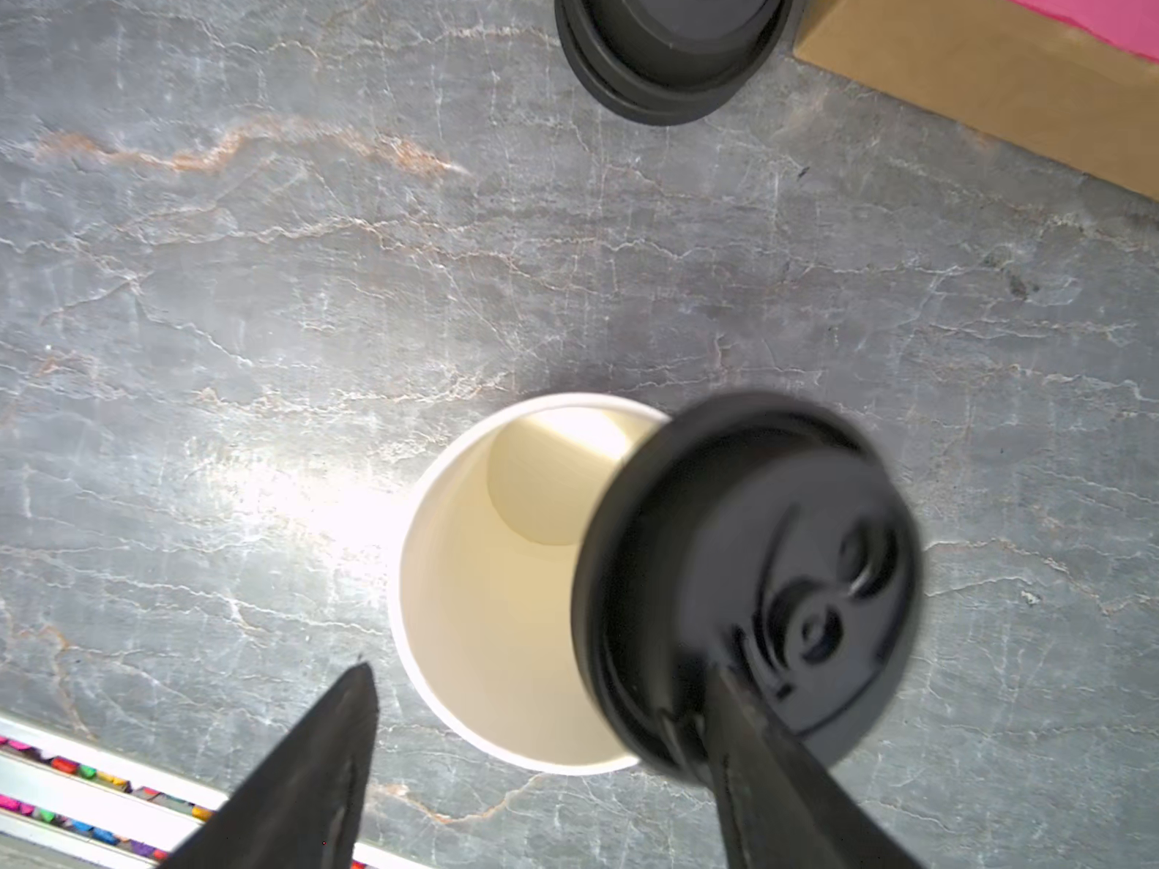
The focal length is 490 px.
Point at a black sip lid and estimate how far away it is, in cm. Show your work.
Position in the image: (665, 53)
Edge pixels: (567, 57), (765, 57)
Apparent span = 765 − 567 = 198 px
Actual span ≈ 7.5 cm
Distance = focal length × actual span / apparent span = 490 × 7.5 / 198 = 18.6 cm
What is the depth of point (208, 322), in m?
0.213
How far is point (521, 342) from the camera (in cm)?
21.7
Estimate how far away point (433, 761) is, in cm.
24.4
